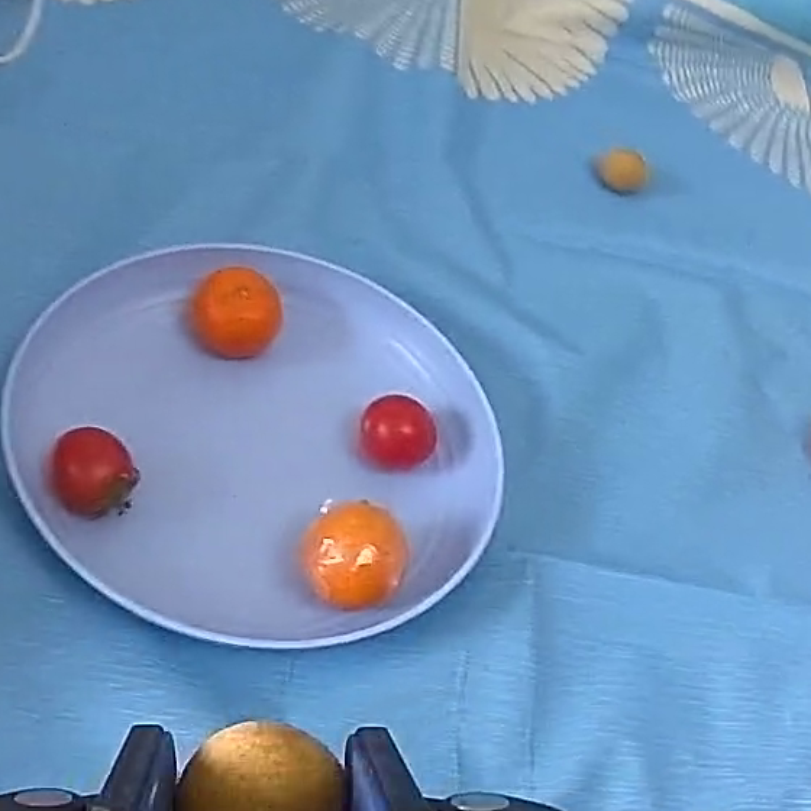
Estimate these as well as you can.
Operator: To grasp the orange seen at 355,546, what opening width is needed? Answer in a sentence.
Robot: I'd put it at 3.7 centimeters.
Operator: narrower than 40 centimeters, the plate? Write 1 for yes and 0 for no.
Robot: 1
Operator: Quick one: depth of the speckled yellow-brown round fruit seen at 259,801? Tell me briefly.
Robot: 12.7 centimeters or so.
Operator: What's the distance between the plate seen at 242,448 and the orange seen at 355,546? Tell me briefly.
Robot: Best guess: 7.7 centimeters.
